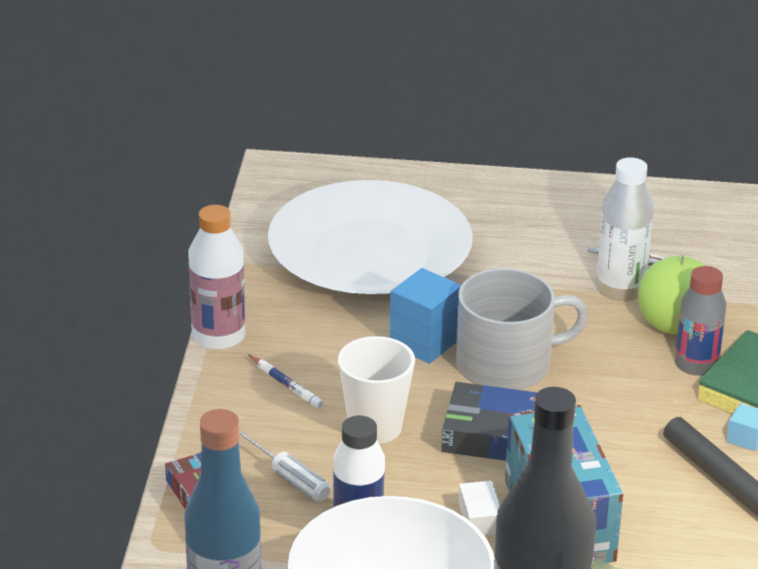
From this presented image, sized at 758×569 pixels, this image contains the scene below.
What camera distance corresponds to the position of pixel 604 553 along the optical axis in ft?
6.40

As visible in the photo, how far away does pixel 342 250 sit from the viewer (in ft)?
7.67

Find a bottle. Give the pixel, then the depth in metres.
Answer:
(217, 281), 2.159 metres

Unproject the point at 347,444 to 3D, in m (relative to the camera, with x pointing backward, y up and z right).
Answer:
(-1.924, -0.135, -0.027)

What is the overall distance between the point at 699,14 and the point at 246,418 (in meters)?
2.17

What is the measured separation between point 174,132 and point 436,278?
1591 millimetres

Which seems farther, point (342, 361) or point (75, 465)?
point (75, 465)

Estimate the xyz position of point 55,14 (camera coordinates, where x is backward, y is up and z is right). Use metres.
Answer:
(-4.040, 0.480, -0.576)

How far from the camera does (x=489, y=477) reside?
2052mm

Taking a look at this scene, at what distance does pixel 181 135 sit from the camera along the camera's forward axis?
12.170 feet

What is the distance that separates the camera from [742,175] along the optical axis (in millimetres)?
3632

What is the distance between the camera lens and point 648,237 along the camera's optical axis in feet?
7.38

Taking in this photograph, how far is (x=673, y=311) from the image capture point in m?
2.19

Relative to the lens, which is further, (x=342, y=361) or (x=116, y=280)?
(x=116, y=280)

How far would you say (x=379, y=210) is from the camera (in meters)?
2.40

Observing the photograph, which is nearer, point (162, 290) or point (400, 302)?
point (400, 302)

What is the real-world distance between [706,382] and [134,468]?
109.6cm

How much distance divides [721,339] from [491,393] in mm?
237
